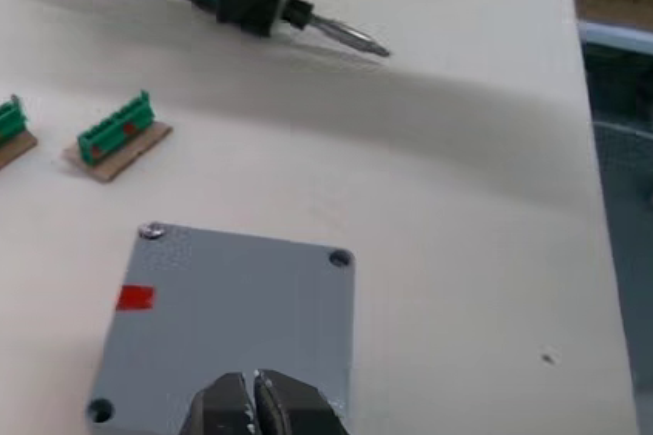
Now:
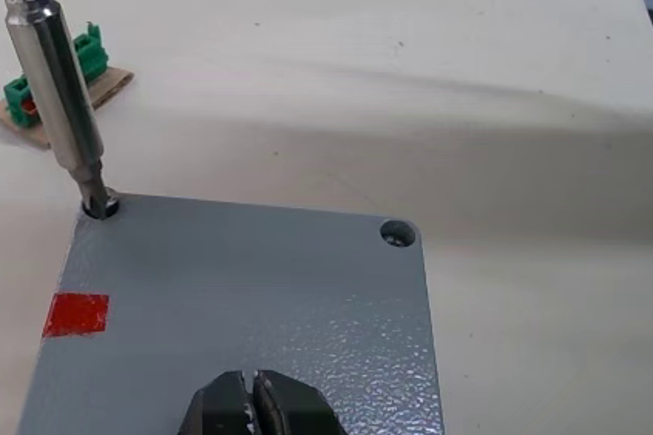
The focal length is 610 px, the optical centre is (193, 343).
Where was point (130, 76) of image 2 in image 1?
[170, 129]
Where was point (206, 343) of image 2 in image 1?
[215, 313]
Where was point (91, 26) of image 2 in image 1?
[143, 92]
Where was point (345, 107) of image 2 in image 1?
[334, 159]
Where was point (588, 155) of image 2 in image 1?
[521, 204]
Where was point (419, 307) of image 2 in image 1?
[349, 299]
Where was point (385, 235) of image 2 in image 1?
[332, 259]
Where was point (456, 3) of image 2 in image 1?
[431, 78]
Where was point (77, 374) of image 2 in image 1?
[138, 326]
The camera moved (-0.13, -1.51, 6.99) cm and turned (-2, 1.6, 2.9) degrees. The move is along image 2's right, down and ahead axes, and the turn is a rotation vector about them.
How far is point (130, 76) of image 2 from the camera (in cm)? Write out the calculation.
Match in image 1: (170, 129)
Lens distortion: small
Corrected for the turn = (170, 129) rotated by (2, -1.6, -2.9) degrees = (141, 106)
Shift in y = 106 − 76 = 30 px
Pixels from centre = 106 − 343 = -237 px
Depth = (focal length × move down − pixels from centre × move ahead) ÷ shift = (610 × (-1.51) − (-237) × 6.99) ÷ 30 = (-921.1 − (-1656.63)) ÷ 30 = 735.53 ÷ 30 = 24.5 cm
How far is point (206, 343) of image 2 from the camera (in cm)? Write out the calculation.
Match in image 1: (215, 313)
Lens distortion: small
Corrected for the turn = (215, 313) rotated by (2, -1.6, -2.9) degrees = (196, 291)
Shift in y = 291 − 343 = -52 px
Pixels from centre = 291 − 343 = -52 px
Depth = (focal length × move down − pixels from centre × move ahead) ÷ shift = (610 × (-1.51) − (-52) × 6.99) ÷ (-52) = (-921.1 − (-363.48)) ÷ (-52) = -557.62 ÷ (-52) = 10.7 cm
